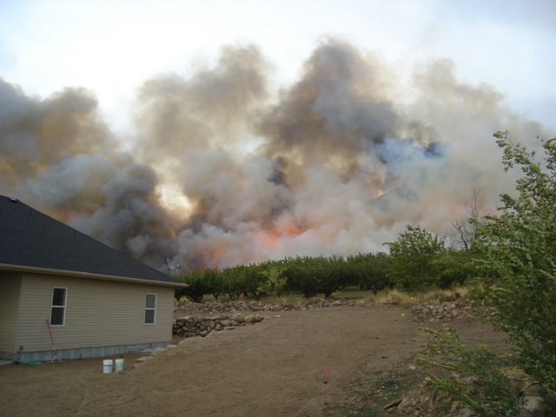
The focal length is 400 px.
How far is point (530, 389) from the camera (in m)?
5.555
